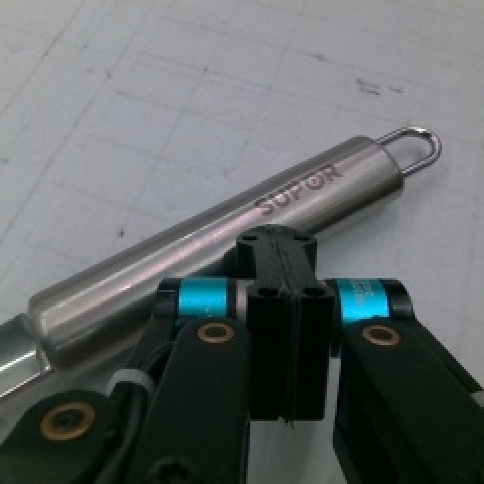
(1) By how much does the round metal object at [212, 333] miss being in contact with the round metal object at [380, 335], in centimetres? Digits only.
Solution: 2.3
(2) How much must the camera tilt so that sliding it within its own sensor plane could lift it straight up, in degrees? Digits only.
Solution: 64
